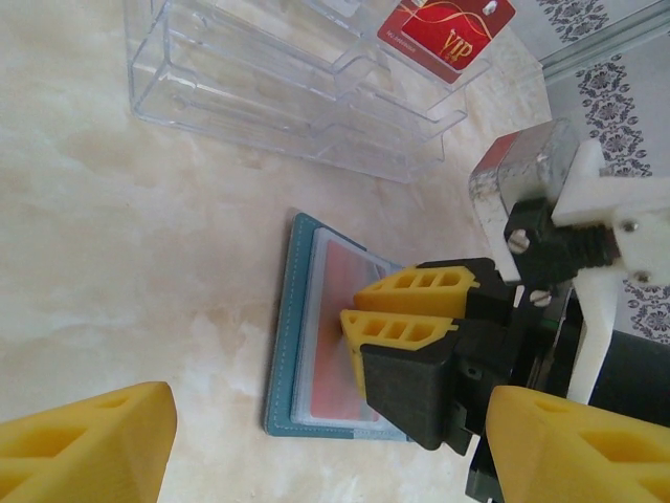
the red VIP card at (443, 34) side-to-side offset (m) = 0.064 right
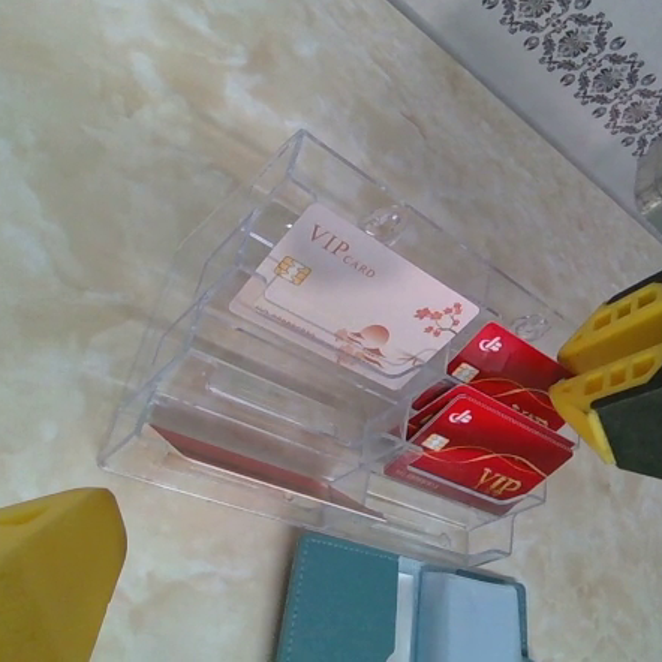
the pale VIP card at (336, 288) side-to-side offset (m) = 0.030 left
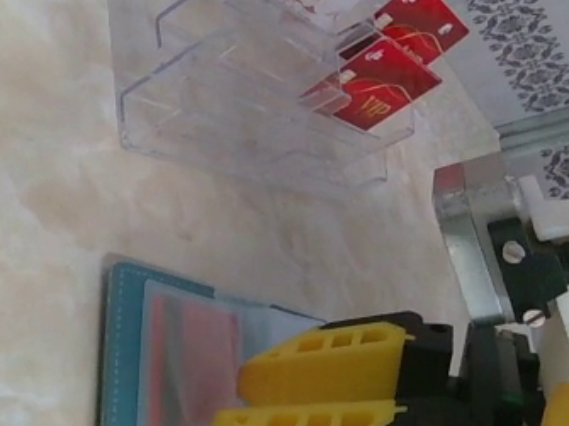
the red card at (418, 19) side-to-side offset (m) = 0.100 right
